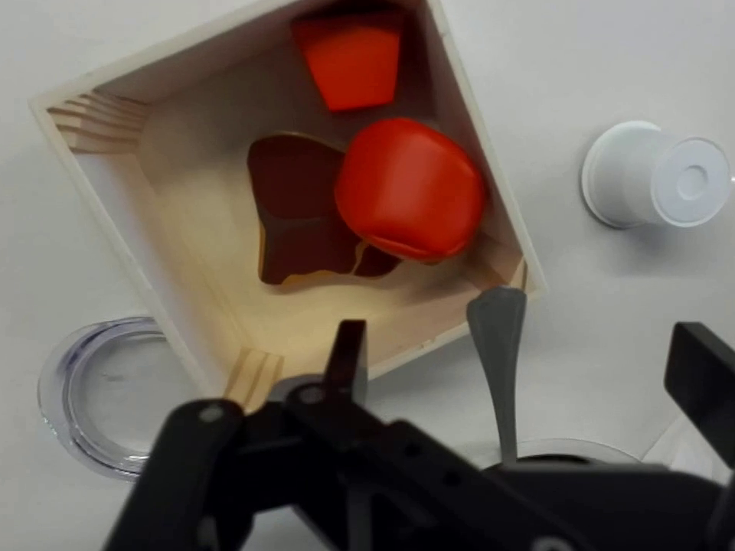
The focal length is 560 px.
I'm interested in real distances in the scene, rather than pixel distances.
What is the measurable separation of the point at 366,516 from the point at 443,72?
0.511ft

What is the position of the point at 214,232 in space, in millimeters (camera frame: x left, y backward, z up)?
(66, -250, 19)

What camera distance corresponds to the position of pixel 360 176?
0.667 ft

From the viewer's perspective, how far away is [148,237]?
8.49 inches

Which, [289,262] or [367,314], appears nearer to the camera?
[289,262]

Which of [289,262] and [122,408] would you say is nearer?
[289,262]

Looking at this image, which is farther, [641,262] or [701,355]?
[641,262]

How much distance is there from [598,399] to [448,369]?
0.085 m

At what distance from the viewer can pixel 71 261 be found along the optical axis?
0.249 meters

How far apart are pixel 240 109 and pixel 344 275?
0.083 meters

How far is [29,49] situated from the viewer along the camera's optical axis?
23.0 centimetres

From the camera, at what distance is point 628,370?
11.27 inches

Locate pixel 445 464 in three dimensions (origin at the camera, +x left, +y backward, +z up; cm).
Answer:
(-1.2, -8.7, -3.0)

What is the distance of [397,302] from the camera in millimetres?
263

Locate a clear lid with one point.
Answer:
(73, 405)

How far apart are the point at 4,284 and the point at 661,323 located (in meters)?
0.308

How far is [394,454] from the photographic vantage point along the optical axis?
0.090 m

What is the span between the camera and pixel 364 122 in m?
0.243
